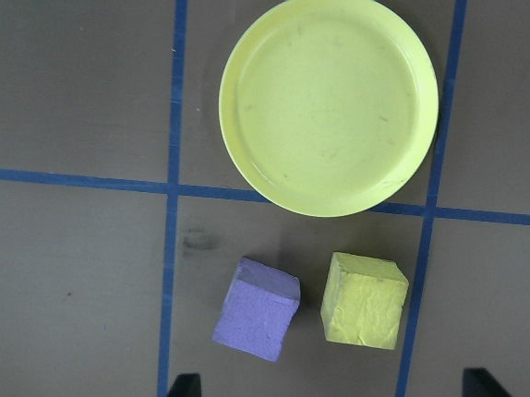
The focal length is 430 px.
Depth to the purple block at (257, 307), please.
Around 34.7 cm.
Along whichever side is longest, how long is the purple block at (257, 307)?
About 8.0 cm, I think.
What width must the gripper clear to close on the purple block at (257, 307)?
Just about 5.6 cm.
the yellow block at (364, 300) how wide
roughly 7.4 cm
